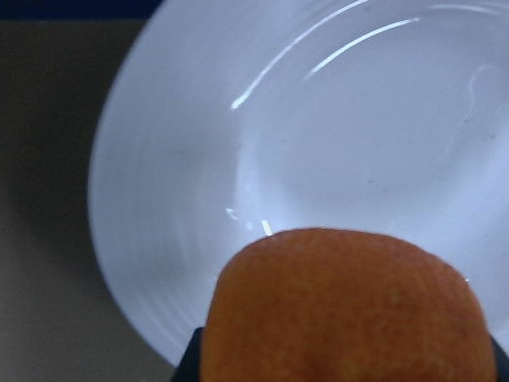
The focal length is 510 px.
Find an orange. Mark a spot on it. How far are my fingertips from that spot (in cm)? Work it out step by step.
Where the fingertips would meet: at (335, 348), depth ≈ 16.0 cm
Orange: at (340, 329), depth ≈ 10.9 cm
Ahead = object depth − fingertip depth = 10.9 − 16.0 = -5.1 cm
Right of the fingertips ≈ -0.3 cm
Down from the fingertips ≈ -2.3 cm
Straight-line distance = √(ahead² + right² + down²) = √((-5.1)² + (-0.3)² + (-2.3)²) = 5.6 cm
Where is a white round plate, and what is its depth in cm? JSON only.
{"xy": [415, 68], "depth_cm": 15.5}
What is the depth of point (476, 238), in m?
0.199
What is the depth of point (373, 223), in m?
0.187
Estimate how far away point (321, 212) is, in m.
0.178
